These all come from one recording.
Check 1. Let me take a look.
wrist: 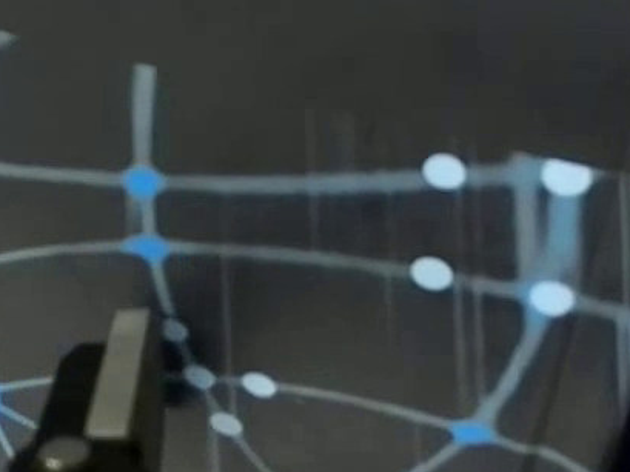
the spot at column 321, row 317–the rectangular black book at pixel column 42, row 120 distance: 0.050 m
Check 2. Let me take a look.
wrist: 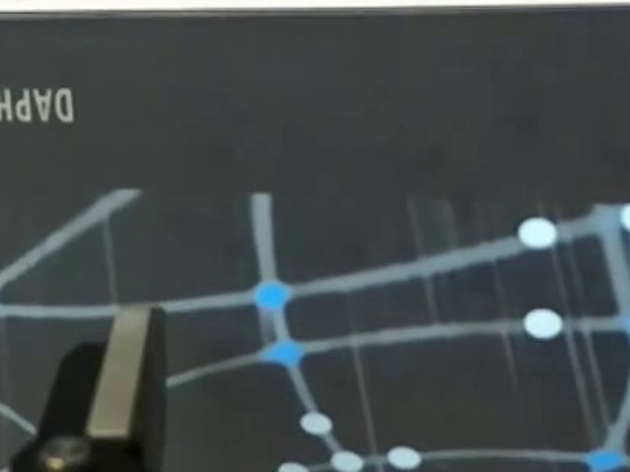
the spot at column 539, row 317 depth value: 0.166 m
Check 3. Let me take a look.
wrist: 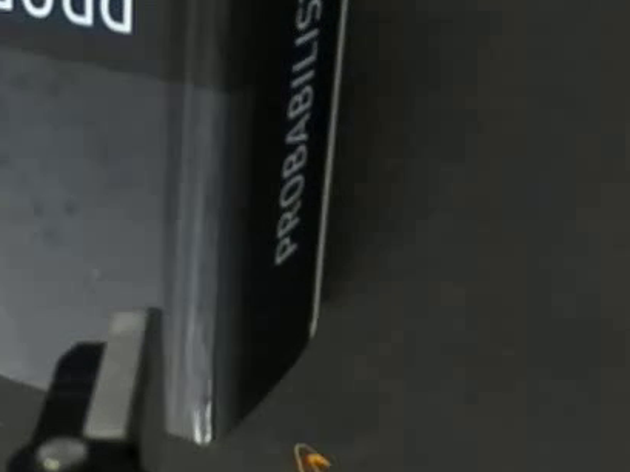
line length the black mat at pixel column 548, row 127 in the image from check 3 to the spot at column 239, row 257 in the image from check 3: 0.061 m
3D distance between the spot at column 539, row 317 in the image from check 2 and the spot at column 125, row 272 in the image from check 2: 0.069 m
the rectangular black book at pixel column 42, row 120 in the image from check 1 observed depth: 0.153 m
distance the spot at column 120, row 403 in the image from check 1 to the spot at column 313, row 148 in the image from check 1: 0.042 m
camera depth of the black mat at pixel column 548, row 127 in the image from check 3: 0.190 m
